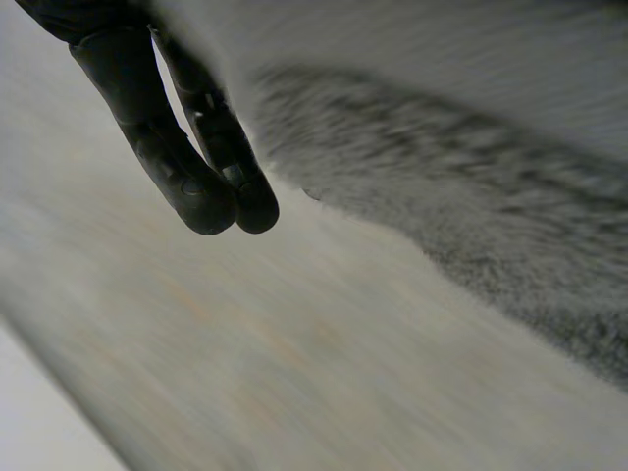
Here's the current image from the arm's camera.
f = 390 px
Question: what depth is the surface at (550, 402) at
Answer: Around 472 mm.

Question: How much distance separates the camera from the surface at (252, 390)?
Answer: Around 526 mm.

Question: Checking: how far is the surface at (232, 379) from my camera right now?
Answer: Around 533 mm.

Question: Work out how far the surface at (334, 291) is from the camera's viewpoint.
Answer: Around 536 mm.

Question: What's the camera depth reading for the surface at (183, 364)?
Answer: Around 548 mm.

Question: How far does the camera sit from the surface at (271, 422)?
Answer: Around 515 mm.

